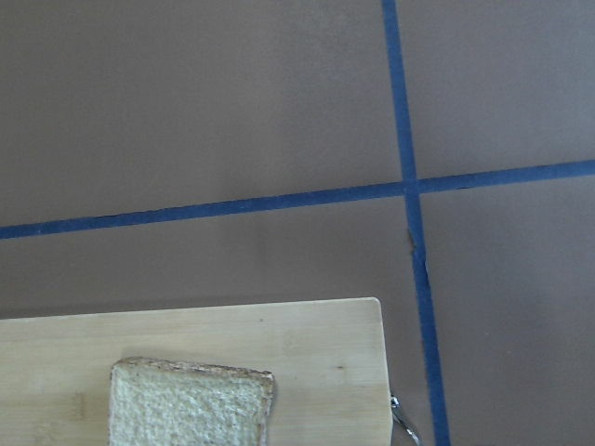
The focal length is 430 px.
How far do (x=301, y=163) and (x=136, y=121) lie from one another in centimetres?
13.9

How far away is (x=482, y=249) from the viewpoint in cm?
29.9

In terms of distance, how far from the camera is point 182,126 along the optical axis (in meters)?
0.337

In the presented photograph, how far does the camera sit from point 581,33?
12.01 inches

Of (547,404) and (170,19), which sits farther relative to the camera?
(170,19)

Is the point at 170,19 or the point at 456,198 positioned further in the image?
the point at 170,19

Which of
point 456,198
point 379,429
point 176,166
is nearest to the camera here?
point 379,429

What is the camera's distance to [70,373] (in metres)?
0.312

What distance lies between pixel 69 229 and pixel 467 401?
1.054ft

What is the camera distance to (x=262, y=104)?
0.330 meters

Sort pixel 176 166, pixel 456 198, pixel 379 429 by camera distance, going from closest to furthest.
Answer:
pixel 379 429
pixel 456 198
pixel 176 166

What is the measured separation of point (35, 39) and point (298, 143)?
246 millimetres

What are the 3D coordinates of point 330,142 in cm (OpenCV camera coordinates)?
(2.4, -5.9, 32.0)

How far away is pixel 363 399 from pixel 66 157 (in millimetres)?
293

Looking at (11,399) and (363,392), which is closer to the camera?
(363,392)

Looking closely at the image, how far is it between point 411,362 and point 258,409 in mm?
108

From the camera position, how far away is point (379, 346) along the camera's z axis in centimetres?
28.7

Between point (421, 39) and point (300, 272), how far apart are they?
19.5 cm

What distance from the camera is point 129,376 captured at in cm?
29.9

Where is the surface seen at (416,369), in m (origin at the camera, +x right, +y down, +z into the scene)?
(0.081, 0.102, 0.295)

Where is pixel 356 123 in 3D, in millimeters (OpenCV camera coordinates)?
(43, -73, 319)

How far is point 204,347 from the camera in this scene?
11.89 inches

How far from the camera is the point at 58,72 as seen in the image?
1.171ft
